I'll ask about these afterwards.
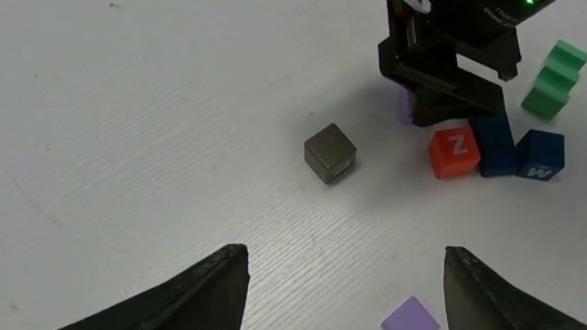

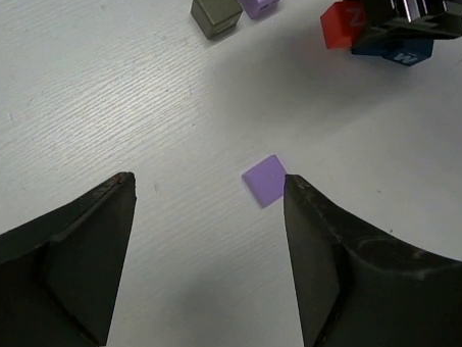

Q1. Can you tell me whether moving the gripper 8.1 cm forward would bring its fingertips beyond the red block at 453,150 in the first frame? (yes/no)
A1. no

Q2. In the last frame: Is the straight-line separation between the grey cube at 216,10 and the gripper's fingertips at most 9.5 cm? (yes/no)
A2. no

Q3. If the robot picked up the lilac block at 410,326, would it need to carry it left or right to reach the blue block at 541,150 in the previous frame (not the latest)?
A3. right

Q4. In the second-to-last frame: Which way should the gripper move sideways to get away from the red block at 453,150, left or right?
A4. left

